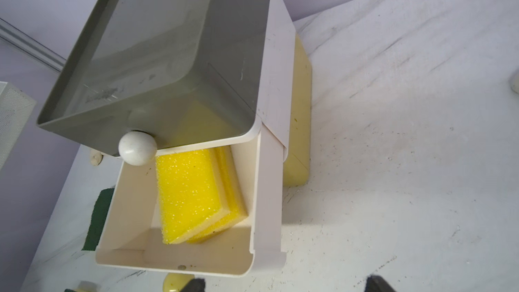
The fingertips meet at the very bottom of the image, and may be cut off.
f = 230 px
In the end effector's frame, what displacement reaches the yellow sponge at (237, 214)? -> left 1.9 inches, down 2.6 inches, forward 4.9 inches
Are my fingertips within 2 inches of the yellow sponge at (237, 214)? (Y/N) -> N
